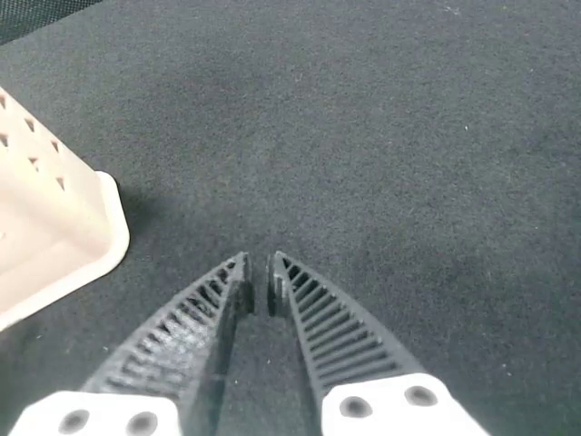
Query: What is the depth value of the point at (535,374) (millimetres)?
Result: Close to 142 mm.
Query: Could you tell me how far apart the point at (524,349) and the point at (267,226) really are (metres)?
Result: I get 0.114 m.
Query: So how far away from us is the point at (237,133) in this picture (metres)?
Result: Roughly 0.230 m from the viewpoint.
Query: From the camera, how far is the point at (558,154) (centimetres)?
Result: It's roughly 17.6 cm from the lens.
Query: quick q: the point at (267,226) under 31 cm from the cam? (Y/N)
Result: Y.
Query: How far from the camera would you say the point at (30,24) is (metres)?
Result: It's roughly 0.348 m from the lens.
